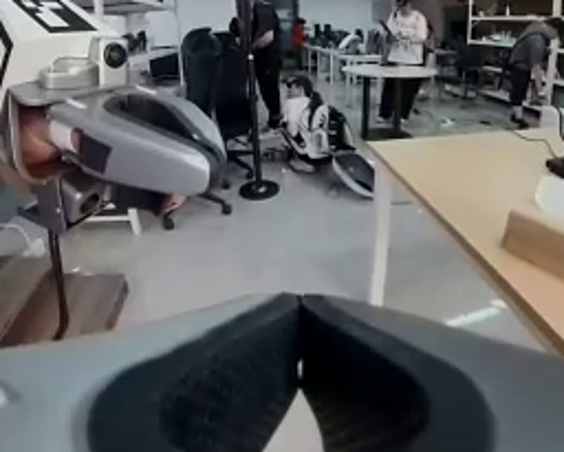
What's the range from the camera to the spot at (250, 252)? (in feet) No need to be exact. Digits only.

6

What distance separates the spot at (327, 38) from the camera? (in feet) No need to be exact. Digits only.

15

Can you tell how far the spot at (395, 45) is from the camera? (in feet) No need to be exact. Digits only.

10

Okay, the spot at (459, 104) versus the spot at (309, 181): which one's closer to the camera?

spot at (309, 181)

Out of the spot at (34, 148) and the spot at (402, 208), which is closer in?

spot at (34, 148)

